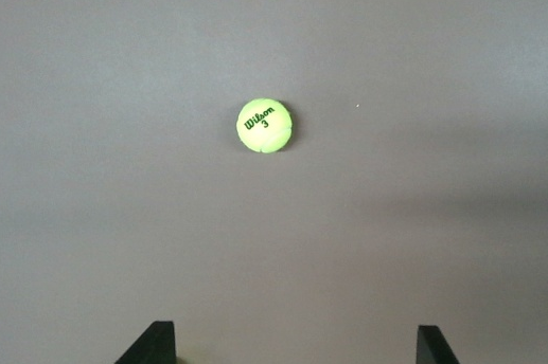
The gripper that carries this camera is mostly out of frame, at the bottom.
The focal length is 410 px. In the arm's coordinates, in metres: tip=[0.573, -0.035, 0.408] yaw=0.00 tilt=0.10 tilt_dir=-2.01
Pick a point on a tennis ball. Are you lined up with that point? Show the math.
Tennis ball: at (263, 124)
Spot straight below the gripper: (327, 185)
Offset right in the picture ≈ -0.075 m
Offset up in the picture ≈ 0.086 m
Picture right, in the arm's axes = (cos(yaw), sin(yaw)) = (cos(0.00), sin(0.00)) = (1.000, 0.000)
Picture up, in the arm's axes = (-sin(yaw), cos(yaw)) = (0.000, 1.000)
Move = offset right × picture right + offset up × picture up = -0.075 × (1.000, 0.000) + 0.086 × (0.000, 1.000) = (-0.075, 0.086) m
Target = tip + move = (0.573, -0.035) + (-0.075, 0.086) = (0.498, 0.051) m
Length of the move = √((-0.075)² + 0.086²) = 0.114 m
Lined up (within 0.02 m)? 0.114 ≥ 0.02, so no
